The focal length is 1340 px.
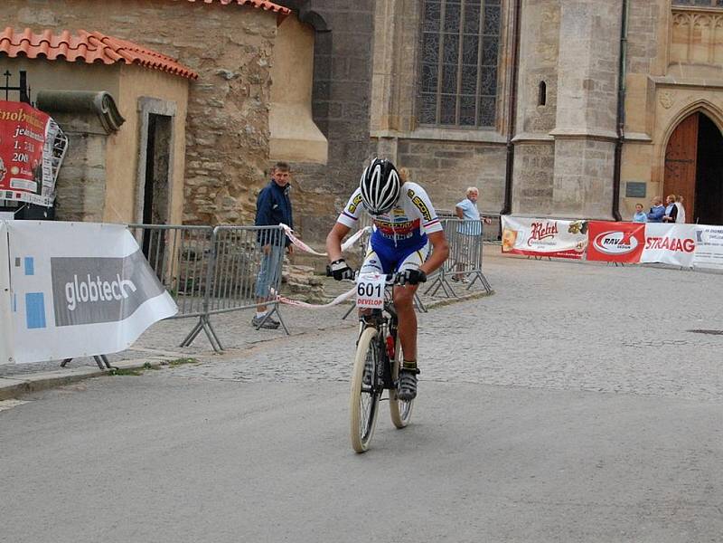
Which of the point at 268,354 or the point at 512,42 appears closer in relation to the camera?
the point at 268,354

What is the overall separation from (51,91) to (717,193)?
28.0m

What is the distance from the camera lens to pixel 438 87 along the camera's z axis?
40.2 metres

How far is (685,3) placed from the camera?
125 feet

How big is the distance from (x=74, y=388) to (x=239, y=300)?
4.11 m

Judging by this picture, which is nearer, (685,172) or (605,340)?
(605,340)

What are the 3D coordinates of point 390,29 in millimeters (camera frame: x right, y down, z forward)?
(870, -7164, 39812)

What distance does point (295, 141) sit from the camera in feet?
77.9

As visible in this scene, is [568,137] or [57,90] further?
[568,137]

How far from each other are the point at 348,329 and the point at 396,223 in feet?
22.9

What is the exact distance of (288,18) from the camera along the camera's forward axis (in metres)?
23.3

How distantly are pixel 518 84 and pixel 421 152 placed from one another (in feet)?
11.4

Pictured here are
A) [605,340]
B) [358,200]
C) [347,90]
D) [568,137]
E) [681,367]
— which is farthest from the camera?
[568,137]

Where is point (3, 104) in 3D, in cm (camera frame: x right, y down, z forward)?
(-401, -187, 1505)

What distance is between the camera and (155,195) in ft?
60.2

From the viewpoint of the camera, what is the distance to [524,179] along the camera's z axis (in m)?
38.1

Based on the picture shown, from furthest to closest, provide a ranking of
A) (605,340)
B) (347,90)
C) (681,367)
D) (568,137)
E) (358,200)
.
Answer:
(568,137), (347,90), (605,340), (681,367), (358,200)

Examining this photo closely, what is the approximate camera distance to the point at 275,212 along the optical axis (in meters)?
15.3

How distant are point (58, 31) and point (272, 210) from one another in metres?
5.14

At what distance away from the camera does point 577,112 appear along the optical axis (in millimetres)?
36594

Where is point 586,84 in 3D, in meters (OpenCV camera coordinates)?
(6.12, -5.06, 36.44)

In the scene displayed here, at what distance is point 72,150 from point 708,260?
17762 millimetres

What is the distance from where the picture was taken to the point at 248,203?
1923 centimetres
